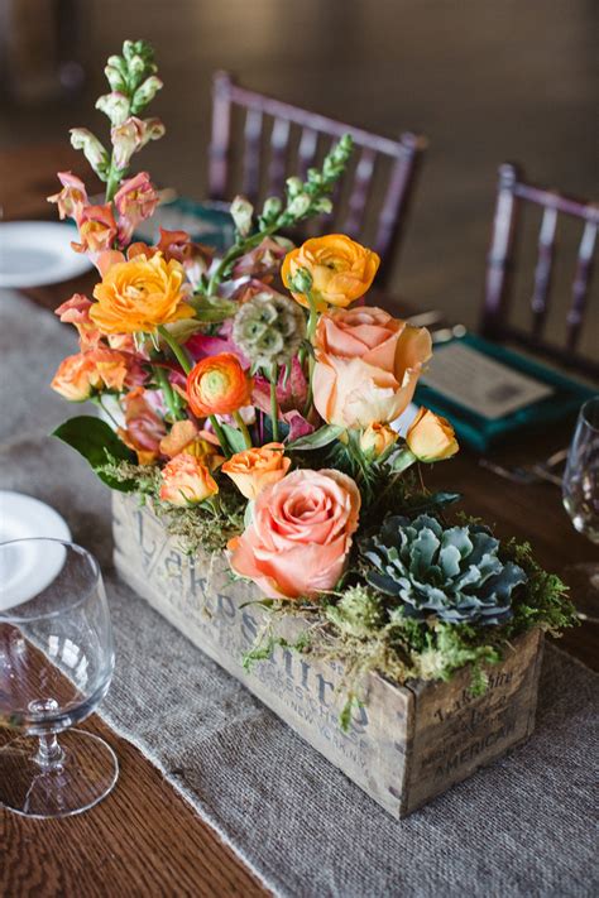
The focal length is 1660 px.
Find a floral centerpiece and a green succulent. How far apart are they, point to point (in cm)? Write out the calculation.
Floral centerpiece: pixel (283, 421), depth ≈ 121.7 cm
Green succulent: pixel (441, 571), depth ≈ 113.9 cm
Difference in the image plane ≈ 15.1 cm
Depth difference = 121.7 - 113.9 = 7.8 cm
Straight-line distance = √(difference in the image plane² + depth difference²) = √(15.1² + 7.8²) = 17.0 cm
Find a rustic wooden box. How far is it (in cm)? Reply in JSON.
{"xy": [307, 695], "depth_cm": 121.1}
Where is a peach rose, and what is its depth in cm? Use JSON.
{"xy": [298, 534], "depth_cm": 111.0}
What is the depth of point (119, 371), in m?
1.26
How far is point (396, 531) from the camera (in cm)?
116.9
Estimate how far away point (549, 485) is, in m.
1.57
